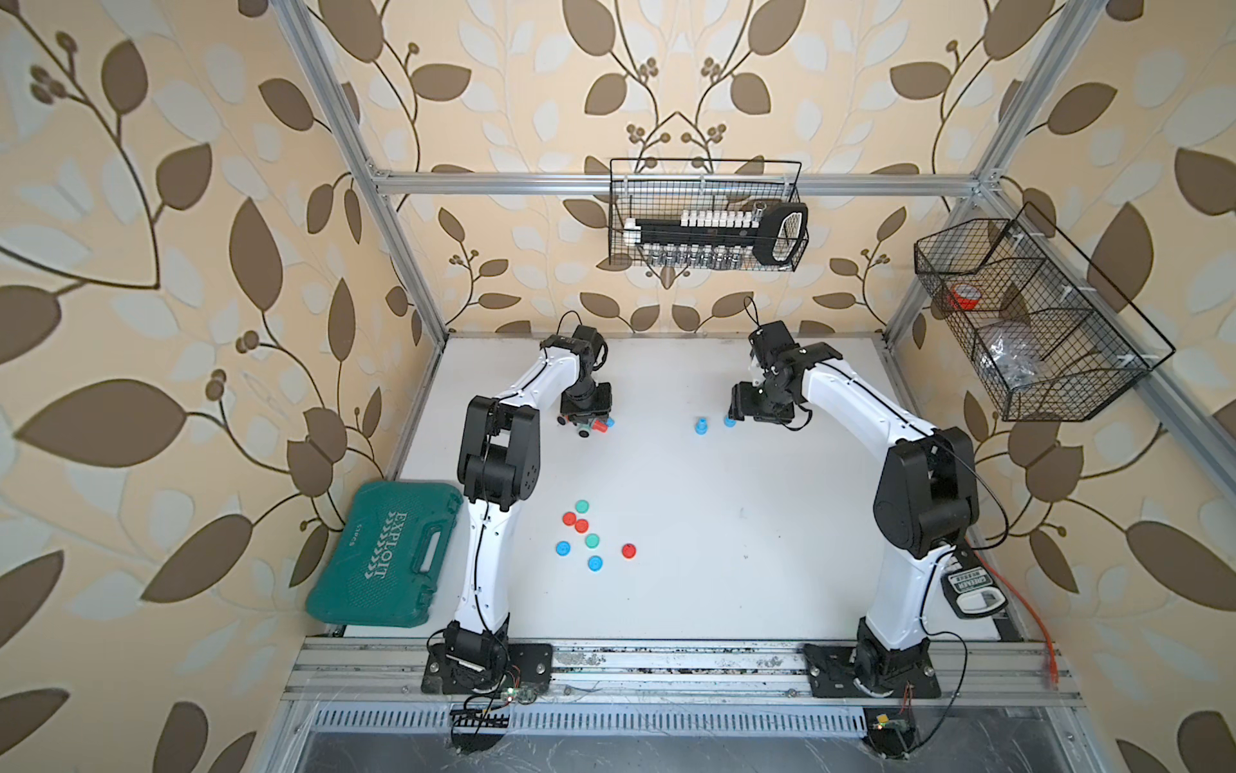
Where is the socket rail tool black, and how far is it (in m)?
(772, 234), 0.851 m
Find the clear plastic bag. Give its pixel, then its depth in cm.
(1019, 369), 72.3 cm
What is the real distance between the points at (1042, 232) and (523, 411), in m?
0.905
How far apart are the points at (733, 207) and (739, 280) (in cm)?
21.5
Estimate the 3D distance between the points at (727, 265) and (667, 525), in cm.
51.3
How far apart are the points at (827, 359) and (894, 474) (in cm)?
20.5
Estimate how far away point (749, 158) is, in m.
0.912
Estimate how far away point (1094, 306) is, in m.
0.686
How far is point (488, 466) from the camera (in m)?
0.612
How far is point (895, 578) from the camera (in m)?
0.592
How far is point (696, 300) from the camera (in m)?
1.186
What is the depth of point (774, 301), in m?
1.186
